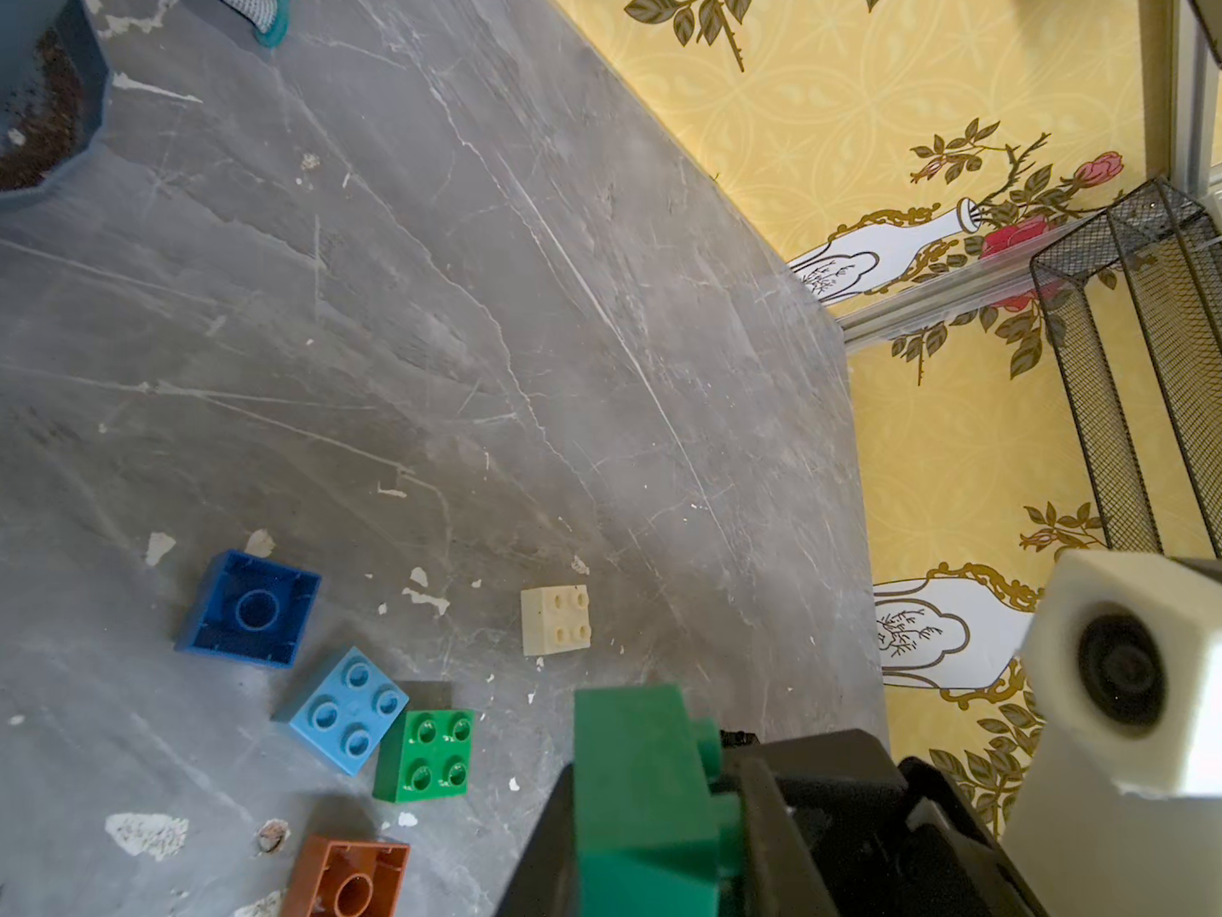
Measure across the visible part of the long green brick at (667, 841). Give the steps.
True size ≈ 2.2 cm
Opposite edges: (575, 842), (740, 841)
Apparent size = sqrt((740 - 575)^2 + (842 - 841)^2) = 165 px
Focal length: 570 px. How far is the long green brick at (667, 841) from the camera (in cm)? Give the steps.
Distance from the camera = focal length * true size / apparent size = 570 * 2.2 / 165 = 7.6 cm
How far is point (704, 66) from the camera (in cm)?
53.0
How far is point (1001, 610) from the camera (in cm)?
68.7
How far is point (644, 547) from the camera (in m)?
0.39
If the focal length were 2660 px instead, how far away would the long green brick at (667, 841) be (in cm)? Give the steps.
Distance from the camera = focal length * true size / apparent size = 2660 * 2.2 / 165 = 35.5 cm
